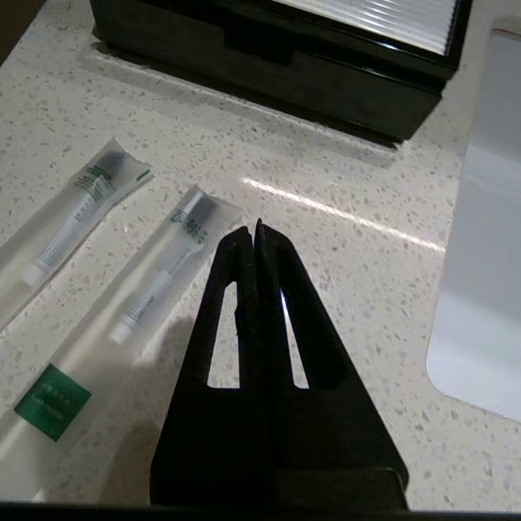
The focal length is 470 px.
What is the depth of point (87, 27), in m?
0.328
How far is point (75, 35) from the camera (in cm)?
32.5
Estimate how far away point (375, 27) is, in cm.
25.1
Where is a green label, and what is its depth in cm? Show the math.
Pixel: (51, 404)
Edges: (32, 386), (73, 418)
Apparent span = √((73 - 32)² + (418 - 386)²) = 52 px
Real span ≈ 2.6 cm
Depth = focal length · real span / apparent span = 470 · 2.6 / 52 = 23.5 cm
